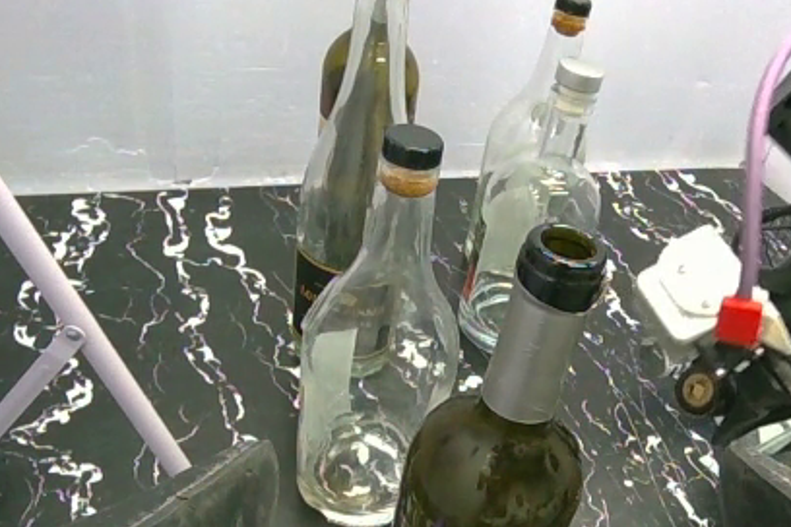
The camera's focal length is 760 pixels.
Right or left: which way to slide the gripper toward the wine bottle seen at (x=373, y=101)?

left

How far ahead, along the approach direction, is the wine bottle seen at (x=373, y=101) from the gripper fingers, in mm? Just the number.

341

